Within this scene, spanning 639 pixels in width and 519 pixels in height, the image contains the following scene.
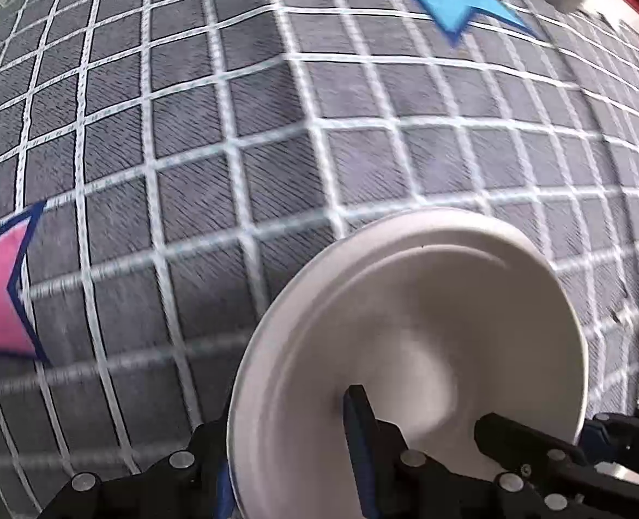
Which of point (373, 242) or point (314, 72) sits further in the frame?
point (314, 72)

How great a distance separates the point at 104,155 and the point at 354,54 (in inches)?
5.62

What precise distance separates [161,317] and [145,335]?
0.012 meters

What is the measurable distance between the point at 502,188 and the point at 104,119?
0.220 metres

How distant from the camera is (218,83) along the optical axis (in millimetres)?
151

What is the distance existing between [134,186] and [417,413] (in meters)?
0.168

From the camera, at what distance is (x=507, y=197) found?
16.5 cm

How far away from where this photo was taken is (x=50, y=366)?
127 millimetres

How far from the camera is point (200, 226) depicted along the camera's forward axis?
143 millimetres

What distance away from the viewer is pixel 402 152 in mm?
157

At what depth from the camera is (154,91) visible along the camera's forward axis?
0.148m

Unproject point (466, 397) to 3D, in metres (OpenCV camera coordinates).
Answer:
(0.069, 0.061, 0.135)

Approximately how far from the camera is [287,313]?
3.62 inches

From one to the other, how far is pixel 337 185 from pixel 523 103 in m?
0.148

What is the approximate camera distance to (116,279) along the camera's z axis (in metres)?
0.136

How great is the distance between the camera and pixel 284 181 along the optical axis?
14.8cm

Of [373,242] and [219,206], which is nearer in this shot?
[373,242]

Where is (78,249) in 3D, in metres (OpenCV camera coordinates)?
(-0.119, -0.009, 0.135)

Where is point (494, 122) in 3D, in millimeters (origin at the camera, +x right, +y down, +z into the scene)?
(105, -85, 170)

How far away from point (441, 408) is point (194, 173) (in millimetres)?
157
